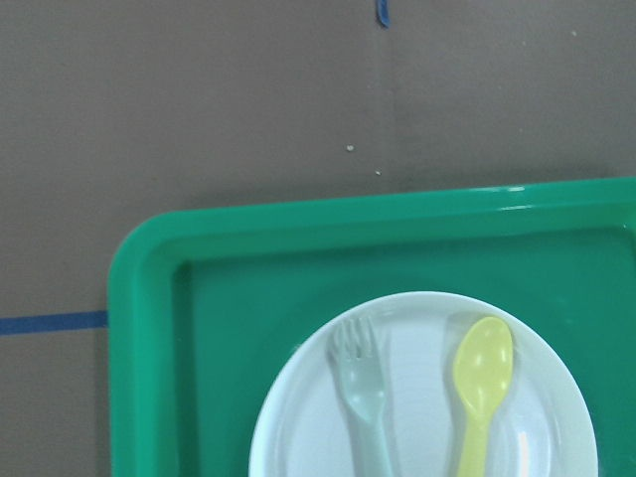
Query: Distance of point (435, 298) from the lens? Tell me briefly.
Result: Somewhere near 25.6 cm.
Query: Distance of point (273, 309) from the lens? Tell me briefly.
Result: Somewhere near 26.9 cm.
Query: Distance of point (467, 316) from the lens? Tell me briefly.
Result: Somewhere near 26.2 cm.
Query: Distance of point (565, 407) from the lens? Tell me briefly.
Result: Somewhere near 25.5 cm.
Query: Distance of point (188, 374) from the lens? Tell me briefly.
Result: Somewhere near 26.2 cm.
